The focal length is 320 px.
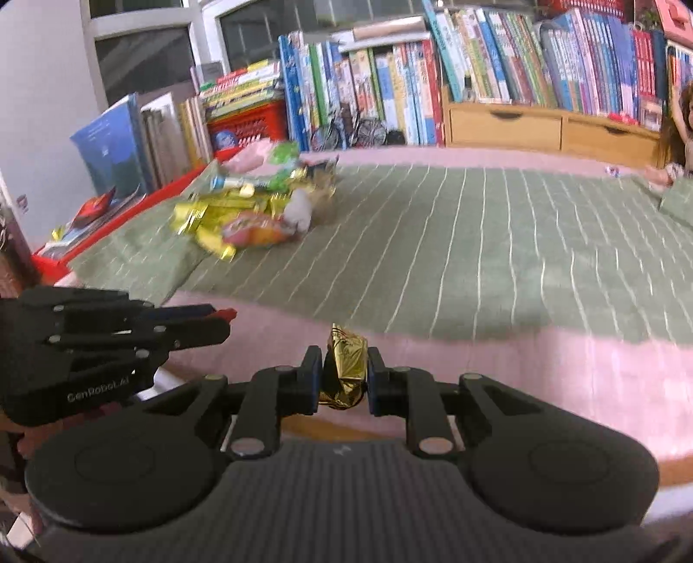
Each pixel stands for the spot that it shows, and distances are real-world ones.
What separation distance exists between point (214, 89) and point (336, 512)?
89.0 centimetres

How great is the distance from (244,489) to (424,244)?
274 millimetres

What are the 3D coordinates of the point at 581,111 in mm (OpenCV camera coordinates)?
(466, -321, 436)

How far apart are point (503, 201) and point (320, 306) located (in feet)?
0.826

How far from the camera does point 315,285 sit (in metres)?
0.270

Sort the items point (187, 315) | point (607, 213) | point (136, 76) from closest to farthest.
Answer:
point (187, 315) < point (607, 213) < point (136, 76)

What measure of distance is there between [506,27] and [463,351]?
661mm

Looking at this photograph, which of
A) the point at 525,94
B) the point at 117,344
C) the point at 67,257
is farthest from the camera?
the point at 525,94

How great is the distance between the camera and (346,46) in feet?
1.846

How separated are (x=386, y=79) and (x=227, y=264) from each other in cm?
54.2

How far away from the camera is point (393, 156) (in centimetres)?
56.5

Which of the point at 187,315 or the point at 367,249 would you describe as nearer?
the point at 187,315

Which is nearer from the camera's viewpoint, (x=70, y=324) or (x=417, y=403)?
(x=417, y=403)

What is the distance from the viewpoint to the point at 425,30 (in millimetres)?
501

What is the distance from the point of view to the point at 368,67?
585 millimetres

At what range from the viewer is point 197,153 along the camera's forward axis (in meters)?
0.707

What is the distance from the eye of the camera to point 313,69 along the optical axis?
606 millimetres

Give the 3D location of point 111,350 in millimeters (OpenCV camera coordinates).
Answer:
(-113, 36, 125)

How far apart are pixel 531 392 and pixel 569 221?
227 mm

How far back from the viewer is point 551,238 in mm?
260

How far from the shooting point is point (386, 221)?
0.342m

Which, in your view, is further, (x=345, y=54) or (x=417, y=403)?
(x=345, y=54)

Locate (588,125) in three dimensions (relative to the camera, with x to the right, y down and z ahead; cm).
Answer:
(47.5, -29.0, 43.6)
